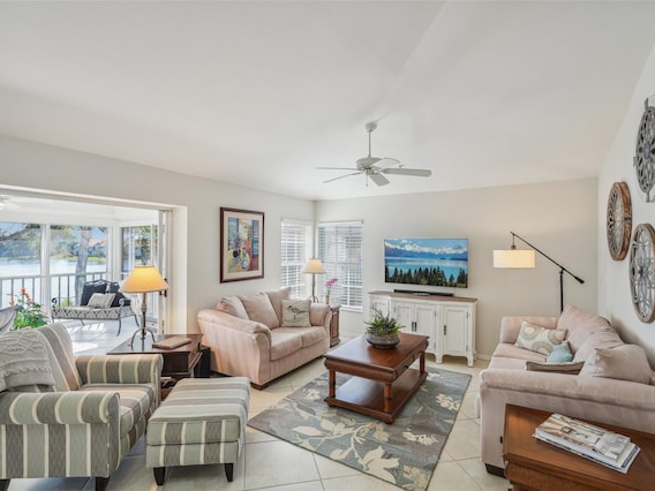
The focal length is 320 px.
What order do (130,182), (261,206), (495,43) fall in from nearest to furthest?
(495,43)
(130,182)
(261,206)

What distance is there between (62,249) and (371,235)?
5.38 m

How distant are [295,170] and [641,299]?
357cm

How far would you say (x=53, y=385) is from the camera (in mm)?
2072

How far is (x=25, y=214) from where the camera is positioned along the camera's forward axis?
16.4ft

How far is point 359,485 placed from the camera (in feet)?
6.90

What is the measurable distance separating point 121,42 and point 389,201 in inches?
162

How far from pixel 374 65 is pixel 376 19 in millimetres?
394

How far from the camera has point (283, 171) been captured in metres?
4.30

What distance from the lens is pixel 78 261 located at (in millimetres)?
5762

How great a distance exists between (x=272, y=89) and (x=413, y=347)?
2.77 m

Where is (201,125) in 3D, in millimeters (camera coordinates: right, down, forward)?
(-1149, -1095, 2896)

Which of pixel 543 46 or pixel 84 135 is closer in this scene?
pixel 543 46

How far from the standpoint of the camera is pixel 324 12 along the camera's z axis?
1877mm

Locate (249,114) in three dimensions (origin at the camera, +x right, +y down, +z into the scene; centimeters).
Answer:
(-69, -116, 284)

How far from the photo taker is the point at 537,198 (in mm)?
4294

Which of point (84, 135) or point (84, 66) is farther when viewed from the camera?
point (84, 135)

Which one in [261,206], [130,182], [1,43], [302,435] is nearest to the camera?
[1,43]

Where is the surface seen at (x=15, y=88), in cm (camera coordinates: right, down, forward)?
(-209, -105, 210)

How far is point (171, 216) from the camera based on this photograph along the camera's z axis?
155 inches

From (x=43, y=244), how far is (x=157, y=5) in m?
5.39

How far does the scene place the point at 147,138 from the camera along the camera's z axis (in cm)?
295

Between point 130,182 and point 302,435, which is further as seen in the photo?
point 130,182
